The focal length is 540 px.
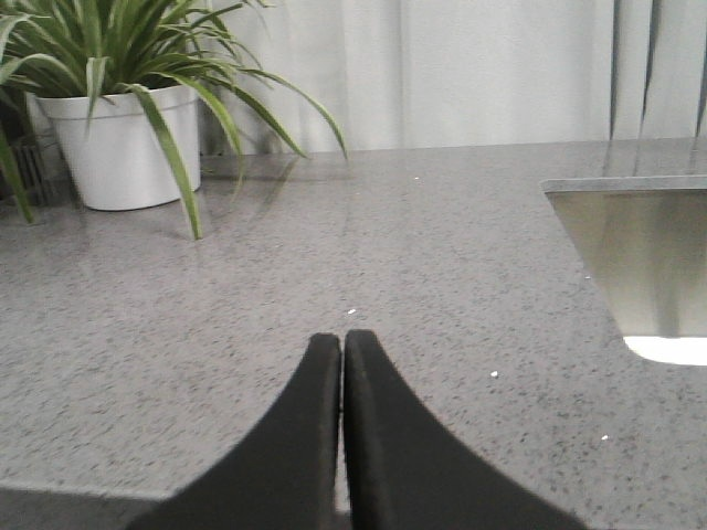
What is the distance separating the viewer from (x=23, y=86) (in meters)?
0.560

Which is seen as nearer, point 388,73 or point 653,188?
point 653,188

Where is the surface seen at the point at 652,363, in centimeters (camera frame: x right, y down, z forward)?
(17.1, 6.7, 30.1)

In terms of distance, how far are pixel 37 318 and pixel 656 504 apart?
1.304 feet

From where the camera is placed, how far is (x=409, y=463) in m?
0.072

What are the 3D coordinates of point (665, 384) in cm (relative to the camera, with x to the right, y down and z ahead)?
(16.8, 7.4, 28.4)

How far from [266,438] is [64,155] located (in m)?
0.622

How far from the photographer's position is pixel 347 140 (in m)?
0.808

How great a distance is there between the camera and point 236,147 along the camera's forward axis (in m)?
0.530

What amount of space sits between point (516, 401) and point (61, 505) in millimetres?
225

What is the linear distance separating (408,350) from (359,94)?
526 mm

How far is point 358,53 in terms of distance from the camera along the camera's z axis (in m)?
0.754

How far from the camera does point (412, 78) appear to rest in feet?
2.476

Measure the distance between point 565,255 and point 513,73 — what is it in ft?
1.270

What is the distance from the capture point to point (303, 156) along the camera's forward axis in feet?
2.610

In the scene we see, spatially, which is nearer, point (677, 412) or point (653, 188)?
point (677, 412)

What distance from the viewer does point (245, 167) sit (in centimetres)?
76.9

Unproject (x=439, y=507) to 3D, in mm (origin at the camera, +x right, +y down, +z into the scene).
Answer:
(11, 29, 60)

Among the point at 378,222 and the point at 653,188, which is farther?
the point at 653,188

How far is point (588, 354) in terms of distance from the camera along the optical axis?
1.026 feet

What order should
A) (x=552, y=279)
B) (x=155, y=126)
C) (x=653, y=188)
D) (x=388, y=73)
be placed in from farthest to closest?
(x=388, y=73) > (x=653, y=188) > (x=155, y=126) > (x=552, y=279)

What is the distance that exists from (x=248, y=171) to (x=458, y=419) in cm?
53.6

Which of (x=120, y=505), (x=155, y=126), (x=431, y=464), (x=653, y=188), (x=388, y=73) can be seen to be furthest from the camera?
(x=388, y=73)
